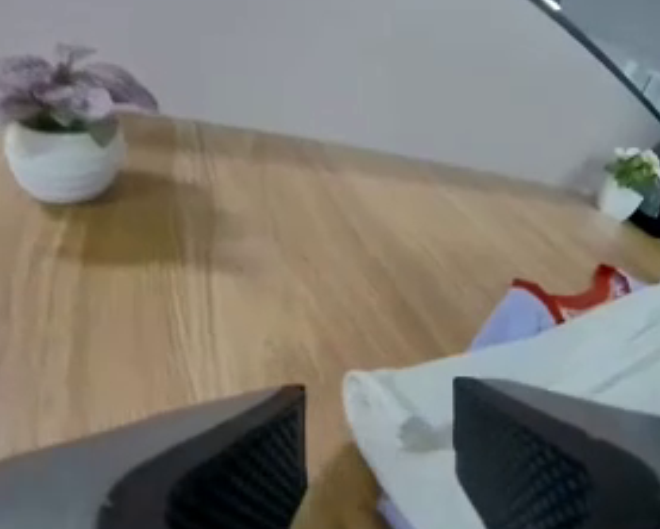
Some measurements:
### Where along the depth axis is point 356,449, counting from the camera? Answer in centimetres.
Around 13.0 centimetres.

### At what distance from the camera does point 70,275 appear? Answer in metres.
Close to 0.145 metres.

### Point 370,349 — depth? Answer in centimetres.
17.3 centimetres from the camera.

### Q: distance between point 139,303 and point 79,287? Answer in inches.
Estimated: 1.1 inches.

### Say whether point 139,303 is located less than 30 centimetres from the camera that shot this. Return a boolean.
true

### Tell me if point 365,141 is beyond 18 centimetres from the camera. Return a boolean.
true

